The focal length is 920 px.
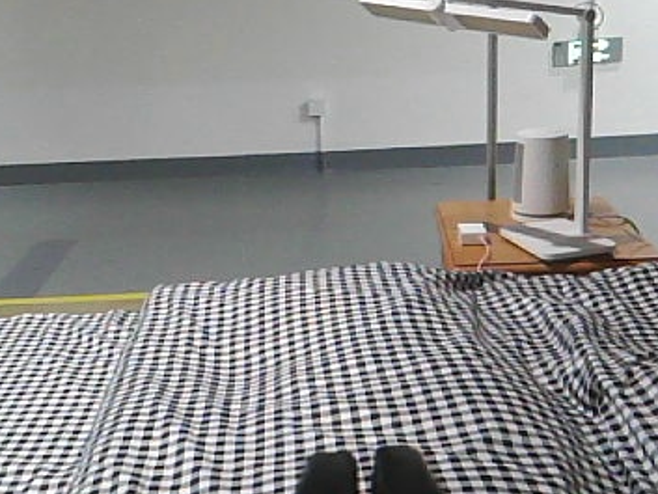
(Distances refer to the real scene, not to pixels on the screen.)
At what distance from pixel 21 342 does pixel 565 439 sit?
90.1cm

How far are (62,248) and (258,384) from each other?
9.202 ft

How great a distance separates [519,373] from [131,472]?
0.47 meters

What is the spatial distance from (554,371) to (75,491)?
58.8cm

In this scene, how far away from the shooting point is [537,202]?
1.95 meters

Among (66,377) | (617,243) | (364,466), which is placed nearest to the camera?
(364,466)

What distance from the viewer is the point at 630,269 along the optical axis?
4.954 ft

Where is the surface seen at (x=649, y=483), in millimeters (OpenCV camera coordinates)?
(313, 231, 886)

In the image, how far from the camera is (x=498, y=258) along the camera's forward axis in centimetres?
174.9

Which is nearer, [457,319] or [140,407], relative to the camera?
[140,407]

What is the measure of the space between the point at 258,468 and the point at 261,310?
1.482ft

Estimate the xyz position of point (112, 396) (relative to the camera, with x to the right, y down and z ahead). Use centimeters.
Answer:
(-26.5, 18.5, 114.8)

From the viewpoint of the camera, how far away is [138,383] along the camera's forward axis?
3.812 ft

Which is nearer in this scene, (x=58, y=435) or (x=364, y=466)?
(x=364, y=466)

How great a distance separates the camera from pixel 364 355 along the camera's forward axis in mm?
1148

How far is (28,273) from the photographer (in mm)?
3462

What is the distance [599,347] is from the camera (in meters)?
1.15

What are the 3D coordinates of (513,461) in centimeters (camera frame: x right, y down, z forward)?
(17.7, 20.4, 86.8)

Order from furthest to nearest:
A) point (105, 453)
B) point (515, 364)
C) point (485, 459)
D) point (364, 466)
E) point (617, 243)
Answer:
point (617, 243) → point (515, 364) → point (105, 453) → point (485, 459) → point (364, 466)

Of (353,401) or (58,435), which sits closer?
(353,401)

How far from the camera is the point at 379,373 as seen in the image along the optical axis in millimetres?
1088

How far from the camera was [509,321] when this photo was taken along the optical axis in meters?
1.34

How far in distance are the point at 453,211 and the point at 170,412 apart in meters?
1.17
